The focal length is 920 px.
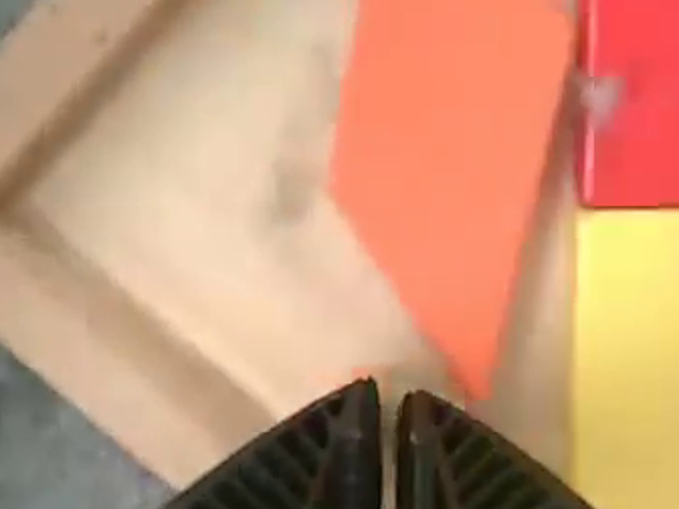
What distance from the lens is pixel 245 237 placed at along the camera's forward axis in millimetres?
127

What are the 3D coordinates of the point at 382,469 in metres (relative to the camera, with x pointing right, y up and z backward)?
(0.006, -0.028, -0.120)

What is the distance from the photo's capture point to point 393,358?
0.129 m

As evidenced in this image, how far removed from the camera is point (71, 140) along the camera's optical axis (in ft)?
0.415

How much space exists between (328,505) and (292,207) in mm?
40

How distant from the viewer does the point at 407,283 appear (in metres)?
0.123

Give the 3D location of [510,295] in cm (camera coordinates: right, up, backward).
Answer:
(2.3, -0.6, -12.1)

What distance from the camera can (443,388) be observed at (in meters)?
0.129

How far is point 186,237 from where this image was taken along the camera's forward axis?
12.8 centimetres

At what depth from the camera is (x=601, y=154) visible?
0.369 feet

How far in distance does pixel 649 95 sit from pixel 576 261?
2.3 centimetres

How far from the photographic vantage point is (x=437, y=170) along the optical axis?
0.119 m

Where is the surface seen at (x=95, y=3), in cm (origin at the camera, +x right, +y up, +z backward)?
(-3.0, 3.1, -11.7)

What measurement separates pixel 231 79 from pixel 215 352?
3.8 centimetres

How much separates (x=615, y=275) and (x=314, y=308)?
0.041m

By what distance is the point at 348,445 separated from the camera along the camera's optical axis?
0.113 meters

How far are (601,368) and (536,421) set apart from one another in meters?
0.012
